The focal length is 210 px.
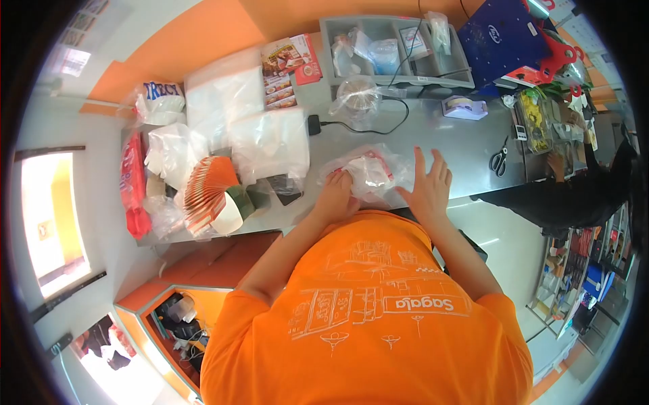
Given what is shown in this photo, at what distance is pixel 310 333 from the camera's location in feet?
0.667

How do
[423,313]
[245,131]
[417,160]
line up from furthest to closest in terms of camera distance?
[245,131]
[417,160]
[423,313]

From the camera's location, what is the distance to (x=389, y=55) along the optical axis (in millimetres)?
441

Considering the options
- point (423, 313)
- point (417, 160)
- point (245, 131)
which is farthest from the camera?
point (245, 131)

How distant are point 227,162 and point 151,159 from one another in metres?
0.434

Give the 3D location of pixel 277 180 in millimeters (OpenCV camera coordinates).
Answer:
(-164, -83, 657)

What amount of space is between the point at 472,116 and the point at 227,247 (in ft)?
5.535

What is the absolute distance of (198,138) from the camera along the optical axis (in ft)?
2.027

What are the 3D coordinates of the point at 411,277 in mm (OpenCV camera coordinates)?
(121, 104, 271)

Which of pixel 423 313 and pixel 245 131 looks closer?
pixel 423 313

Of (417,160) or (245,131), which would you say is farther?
(245,131)

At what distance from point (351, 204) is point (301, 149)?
0.243 metres

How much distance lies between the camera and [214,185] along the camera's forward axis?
49.0cm

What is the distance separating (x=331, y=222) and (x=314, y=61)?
0.533 meters

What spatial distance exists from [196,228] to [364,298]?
0.443 m

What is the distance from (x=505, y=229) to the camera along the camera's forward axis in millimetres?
2002

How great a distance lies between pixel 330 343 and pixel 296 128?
581 millimetres

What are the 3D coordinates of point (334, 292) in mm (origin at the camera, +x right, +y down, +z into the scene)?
(9, 116, 259)

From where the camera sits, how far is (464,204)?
1.452 meters

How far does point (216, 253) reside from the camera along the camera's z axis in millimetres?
1355

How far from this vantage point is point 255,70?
0.547 meters

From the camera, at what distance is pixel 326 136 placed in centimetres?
93.7
